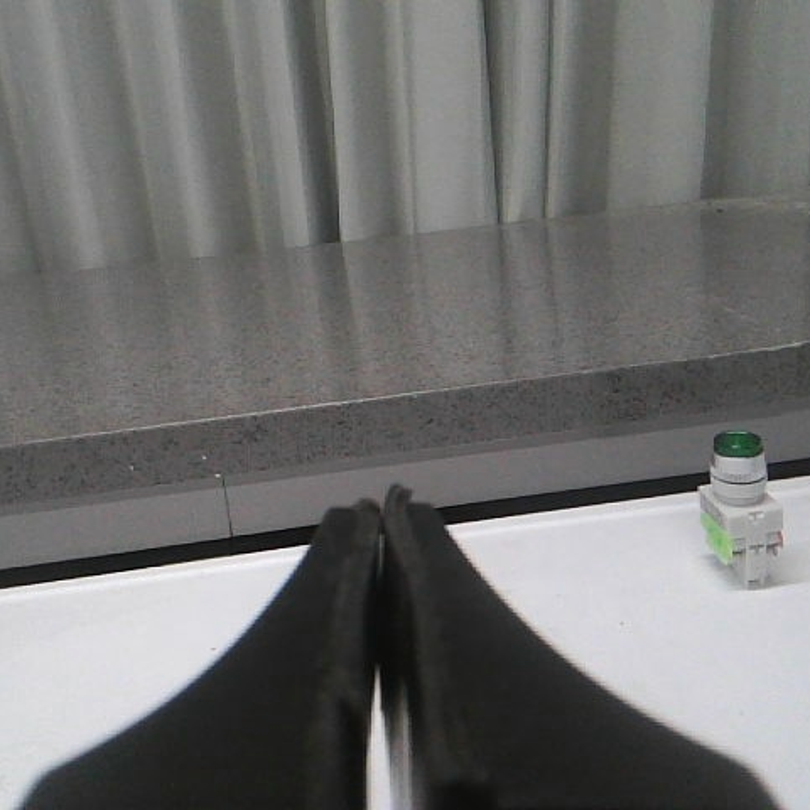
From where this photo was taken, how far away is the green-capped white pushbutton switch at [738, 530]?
438 millimetres

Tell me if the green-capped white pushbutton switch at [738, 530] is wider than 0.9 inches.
yes

